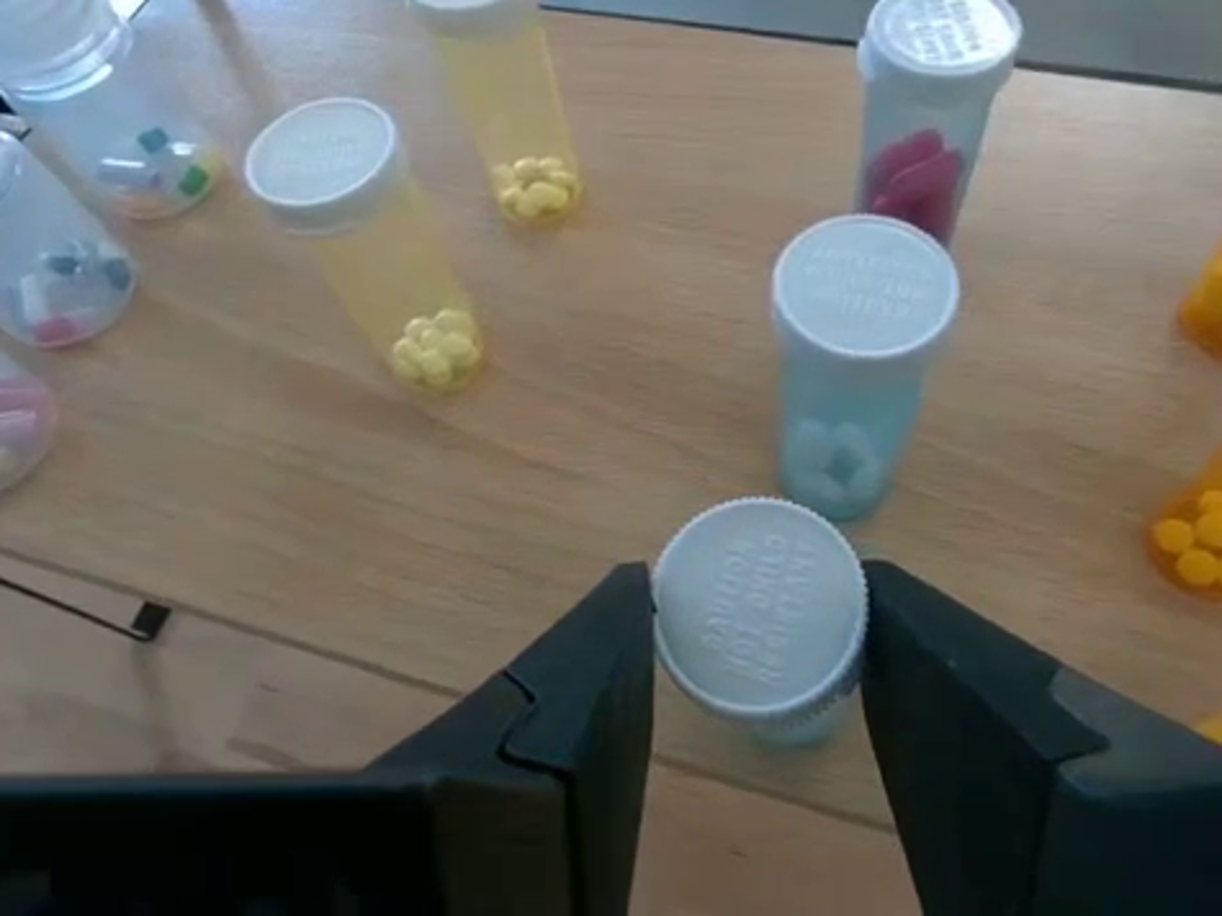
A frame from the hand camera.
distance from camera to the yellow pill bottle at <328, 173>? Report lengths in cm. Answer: 13.9
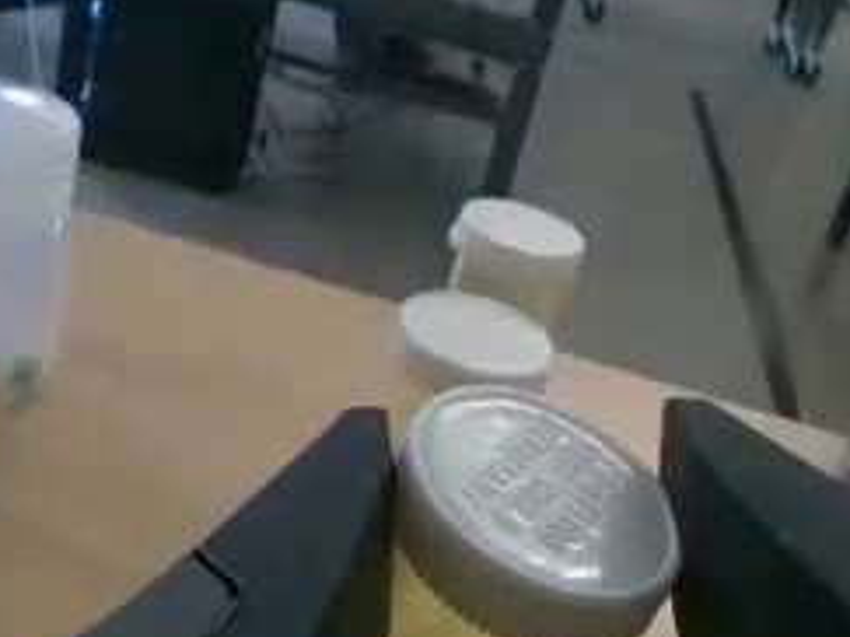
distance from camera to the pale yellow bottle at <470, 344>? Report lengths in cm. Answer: 18.4
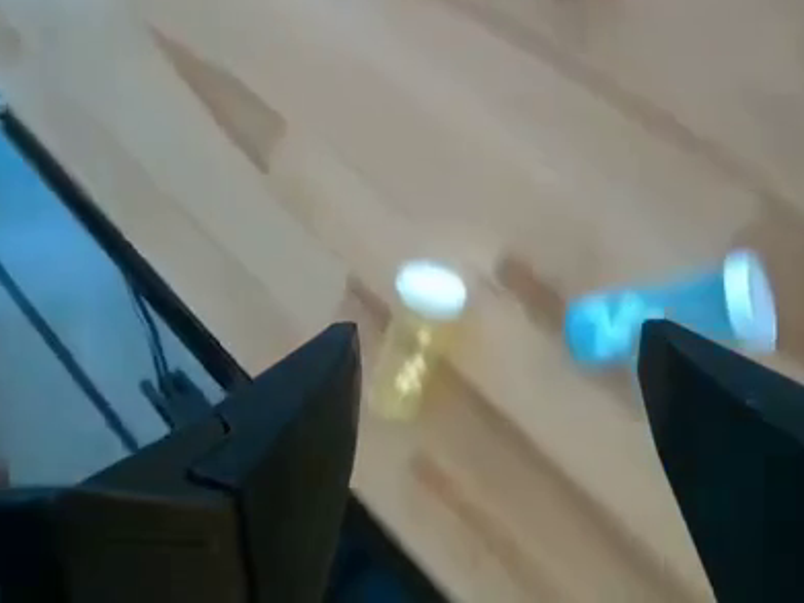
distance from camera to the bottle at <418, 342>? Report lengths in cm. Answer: 28.9
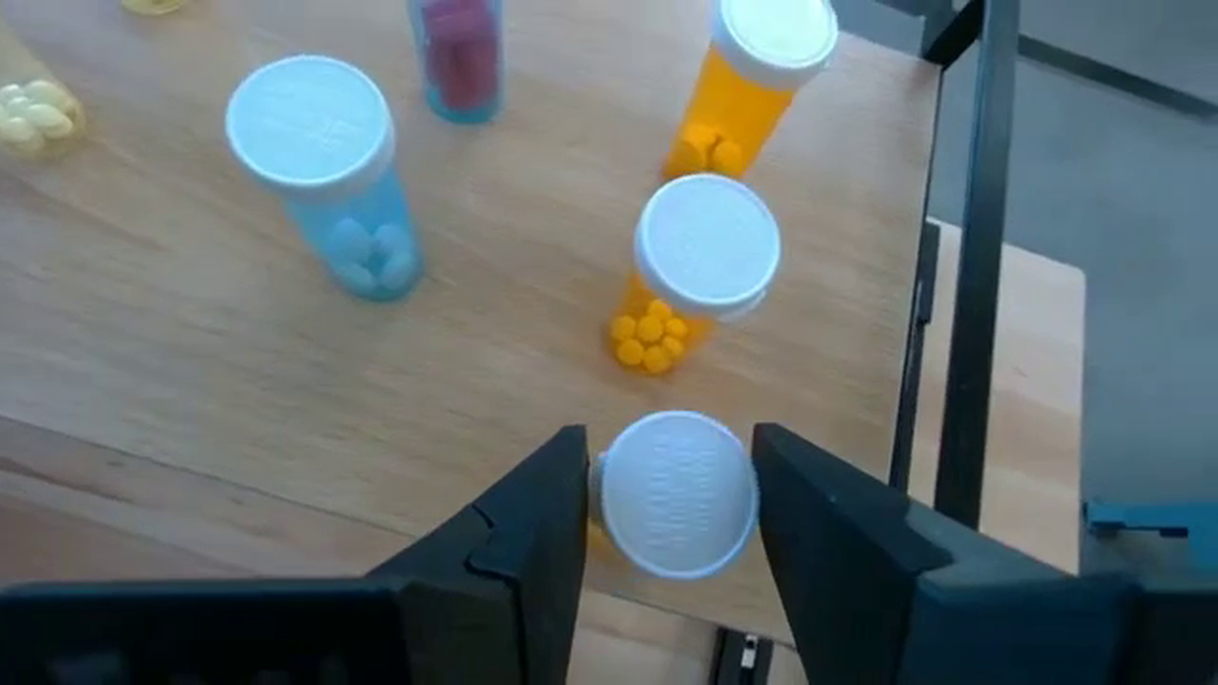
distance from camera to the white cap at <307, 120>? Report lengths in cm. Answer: 10.6
